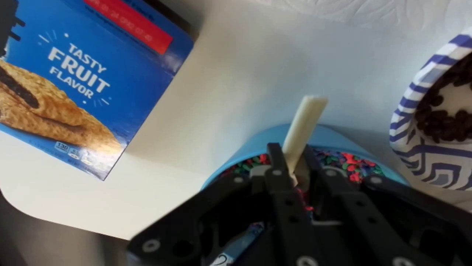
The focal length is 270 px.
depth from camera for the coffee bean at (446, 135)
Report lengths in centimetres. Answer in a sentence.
I'd say 22.1 cm.

